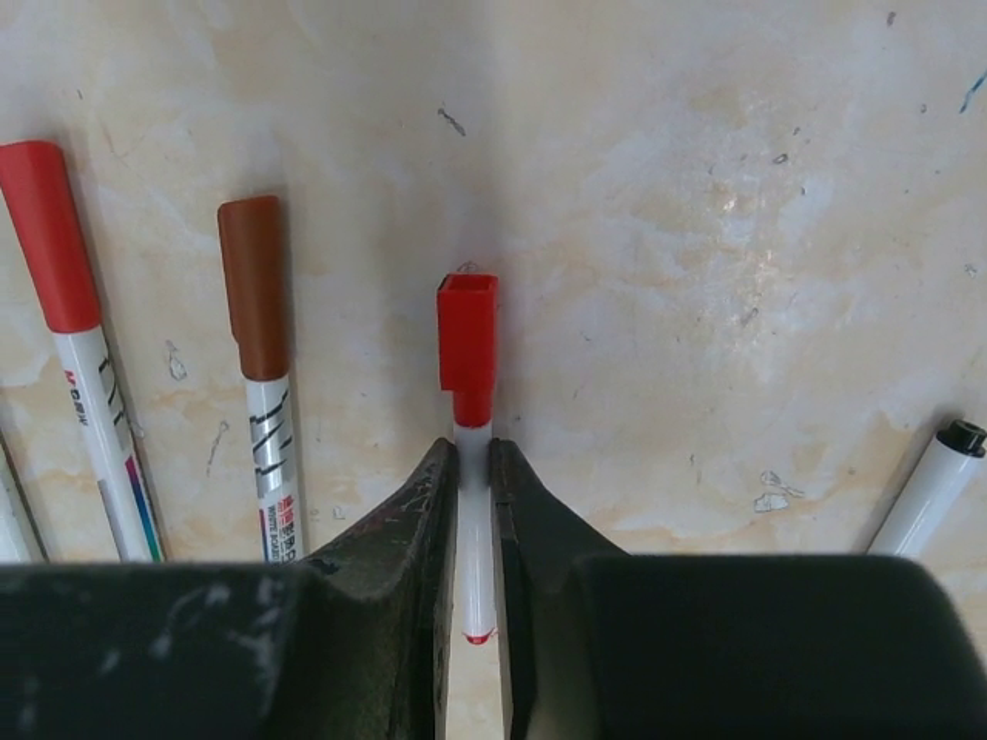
1. If I rotate the picture 270 degrees clockwise, is the gripper above or below the red pen cap seen at column 36, row 188?
above
2. Is it wrong to say that the black cap seen at column 964, row 438 sits left of the red pen cap seen at column 36, row 188 from the camera's point of view?
yes
